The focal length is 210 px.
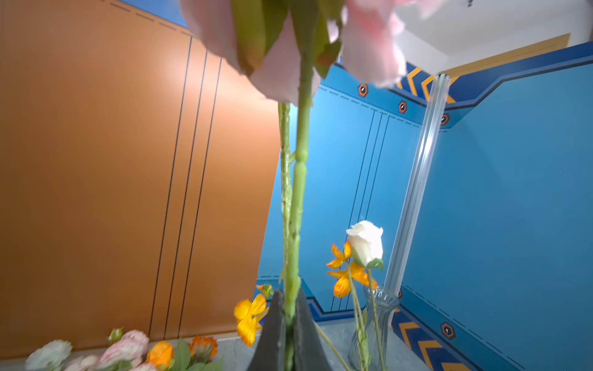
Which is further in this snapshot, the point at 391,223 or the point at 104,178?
the point at 391,223

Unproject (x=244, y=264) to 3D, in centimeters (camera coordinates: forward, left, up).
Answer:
(64.1, 13.7, -23.9)

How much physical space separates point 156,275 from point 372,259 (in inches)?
21.92

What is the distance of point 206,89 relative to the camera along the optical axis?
529 millimetres

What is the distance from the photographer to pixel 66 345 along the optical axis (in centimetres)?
46.6

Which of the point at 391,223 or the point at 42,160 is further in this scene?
the point at 391,223

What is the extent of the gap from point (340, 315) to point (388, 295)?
281 mm

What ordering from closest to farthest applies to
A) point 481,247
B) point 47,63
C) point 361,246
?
1. point 361,246
2. point 47,63
3. point 481,247

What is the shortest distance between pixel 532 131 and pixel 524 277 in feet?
1.218

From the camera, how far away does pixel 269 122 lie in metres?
0.602

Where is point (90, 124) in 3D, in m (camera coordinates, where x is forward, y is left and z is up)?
(0.458, 0.439, 0.119)

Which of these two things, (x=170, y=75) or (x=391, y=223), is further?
(x=391, y=223)

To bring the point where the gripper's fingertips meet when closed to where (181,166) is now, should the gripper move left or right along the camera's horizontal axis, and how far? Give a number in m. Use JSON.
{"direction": "left", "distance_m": 0.277}

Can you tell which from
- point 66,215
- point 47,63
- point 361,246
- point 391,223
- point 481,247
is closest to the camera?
point 361,246

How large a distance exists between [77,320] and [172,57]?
636 mm

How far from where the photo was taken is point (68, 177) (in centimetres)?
45.8

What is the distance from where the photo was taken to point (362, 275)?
31.3 centimetres

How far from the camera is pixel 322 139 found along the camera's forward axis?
0.679 metres

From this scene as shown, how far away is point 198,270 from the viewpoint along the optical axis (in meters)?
0.592

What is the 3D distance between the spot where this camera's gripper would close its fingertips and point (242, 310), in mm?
324

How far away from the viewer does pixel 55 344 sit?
0.455m

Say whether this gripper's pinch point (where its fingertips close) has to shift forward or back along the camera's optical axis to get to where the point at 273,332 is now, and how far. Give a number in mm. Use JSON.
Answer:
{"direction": "back", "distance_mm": 30}

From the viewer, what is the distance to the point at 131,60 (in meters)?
0.467

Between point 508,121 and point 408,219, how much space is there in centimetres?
42.3

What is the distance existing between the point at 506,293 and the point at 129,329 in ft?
3.384

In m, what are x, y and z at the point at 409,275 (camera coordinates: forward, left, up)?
(0.837, -0.487, -0.355)

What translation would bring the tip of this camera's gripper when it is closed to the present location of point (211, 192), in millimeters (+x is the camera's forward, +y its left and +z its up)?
(477, 213, 24)
